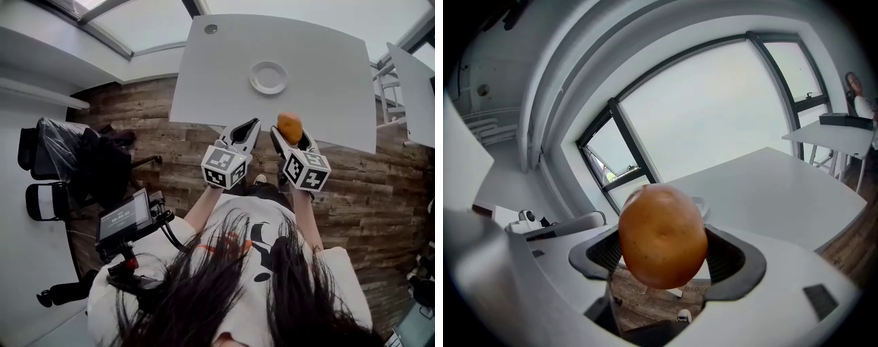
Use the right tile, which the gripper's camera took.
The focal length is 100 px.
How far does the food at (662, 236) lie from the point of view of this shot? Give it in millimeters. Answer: Around 63 millimeters.
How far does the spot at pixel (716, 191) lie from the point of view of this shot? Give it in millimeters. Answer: Around 376 millimeters.
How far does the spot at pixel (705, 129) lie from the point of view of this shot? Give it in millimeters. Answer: Around 847 millimeters.
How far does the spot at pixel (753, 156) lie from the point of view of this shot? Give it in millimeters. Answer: Around 456 millimeters.
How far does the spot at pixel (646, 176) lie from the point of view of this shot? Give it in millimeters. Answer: Around 1114 millimeters.
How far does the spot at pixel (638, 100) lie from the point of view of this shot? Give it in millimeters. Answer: Around 912 millimeters.
